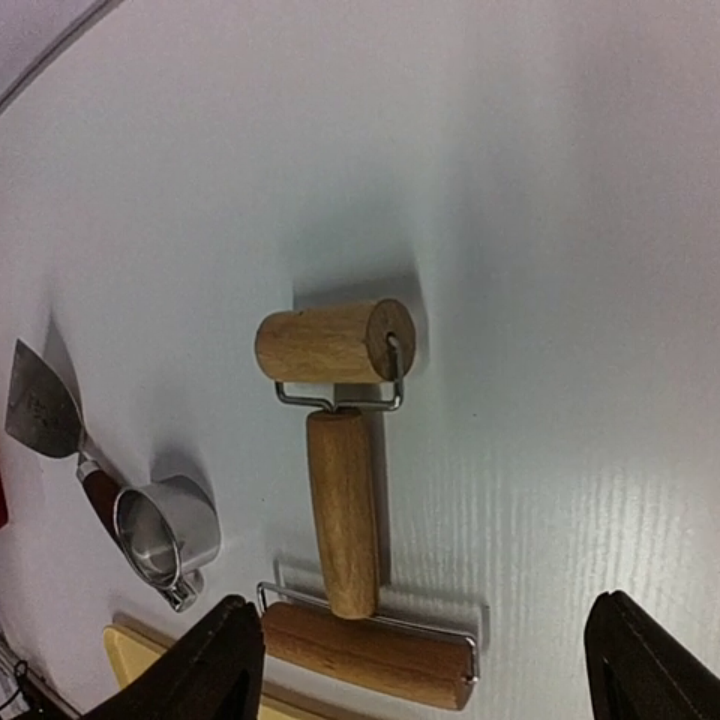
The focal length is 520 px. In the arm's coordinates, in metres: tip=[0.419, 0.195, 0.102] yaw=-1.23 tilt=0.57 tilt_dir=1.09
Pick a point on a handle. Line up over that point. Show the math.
Handle: pixel (338, 435)
Going straight down, the gripper lands at: (545, 478)
Error right in the image ≈ -0.077 m
Error up in the image ≈ 0.017 m
Image right, in the arm's axes = (cos(yaw), sin(yaw)) = (cos(-1.23), sin(-1.23)) = (0.334, -0.942)
Image up, in the arm's axes = (-sin(yaw), cos(yaw)) = (0.942, 0.334)
Move = error right × image right + error up × image up = -0.077 × (0.334, -0.942) + 0.017 × (0.942, 0.334) = (-0.010, 0.078) m
Goal = tip + move = (0.419, 0.195) + (-0.010, 0.078) = (0.409, 0.273) m
Length of the move = √((-0.010)² + 0.078²) = 0.079 m
Lined up before the move (within 0.02 m)? 0.079 ≥ 0.02, so no
